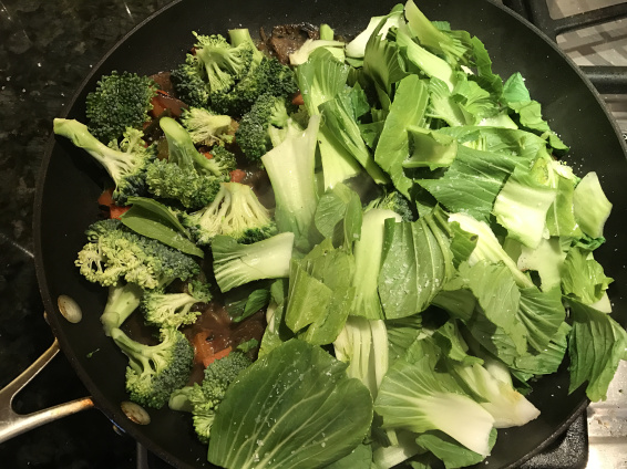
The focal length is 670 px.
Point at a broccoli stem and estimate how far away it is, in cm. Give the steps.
Position in the image: (96, 148)
Endpoints: (54, 120), (132, 172)
Size in the image = √((132 - 54)² + (172 - 120)²) = 94 px
True size ≈ 4.9 cm
Depth = focal length × true size / size in the image = 670 × 4.9 / 94 = 34.9 cm
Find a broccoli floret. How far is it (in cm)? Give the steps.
Position in the image: (131, 258)
Endpoints: (83, 248), (198, 271)
Size in the image = √((198 - 83)² + (271 - 248)²) = 117 px
True size ≈ 5.9 cm
Depth = focal length × true size / size in the image = 670 × 5.9 / 117 = 33.8 cm
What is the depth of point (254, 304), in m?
0.344
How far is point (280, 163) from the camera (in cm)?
34.3
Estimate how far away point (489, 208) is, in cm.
34.3
